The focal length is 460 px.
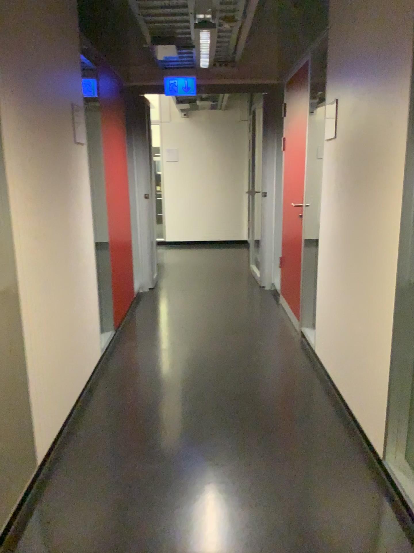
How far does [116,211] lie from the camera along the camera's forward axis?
3.84 meters

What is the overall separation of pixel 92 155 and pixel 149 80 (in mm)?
1927

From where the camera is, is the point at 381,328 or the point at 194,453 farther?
the point at 194,453

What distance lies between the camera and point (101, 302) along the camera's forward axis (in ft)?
11.1

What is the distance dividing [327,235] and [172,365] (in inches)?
54.3

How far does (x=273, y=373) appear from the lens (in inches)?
120

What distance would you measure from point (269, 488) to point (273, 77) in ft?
13.1

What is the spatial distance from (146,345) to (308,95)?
2.26 metres

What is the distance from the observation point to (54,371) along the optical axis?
2.22m

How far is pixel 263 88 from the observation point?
16.0 feet

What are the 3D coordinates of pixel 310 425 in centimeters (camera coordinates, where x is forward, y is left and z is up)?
(244, -56, -82)

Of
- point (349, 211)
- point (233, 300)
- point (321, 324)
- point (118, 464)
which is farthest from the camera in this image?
point (233, 300)

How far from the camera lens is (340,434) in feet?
7.74

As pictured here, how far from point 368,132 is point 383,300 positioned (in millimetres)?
766

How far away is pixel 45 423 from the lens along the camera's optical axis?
6.87 feet

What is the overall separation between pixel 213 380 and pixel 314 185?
62.3 inches

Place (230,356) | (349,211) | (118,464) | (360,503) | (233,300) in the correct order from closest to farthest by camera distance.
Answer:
(360,503) < (118,464) < (349,211) < (230,356) < (233,300)

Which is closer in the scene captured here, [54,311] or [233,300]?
[54,311]

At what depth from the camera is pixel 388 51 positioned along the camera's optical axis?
181 centimetres

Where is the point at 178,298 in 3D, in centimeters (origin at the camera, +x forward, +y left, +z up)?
(488, 29, -29)

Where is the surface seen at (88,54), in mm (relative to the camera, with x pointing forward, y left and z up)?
(3016, 775, 1422)

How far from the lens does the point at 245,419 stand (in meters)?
2.50

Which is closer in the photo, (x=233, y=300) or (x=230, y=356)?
(x=230, y=356)
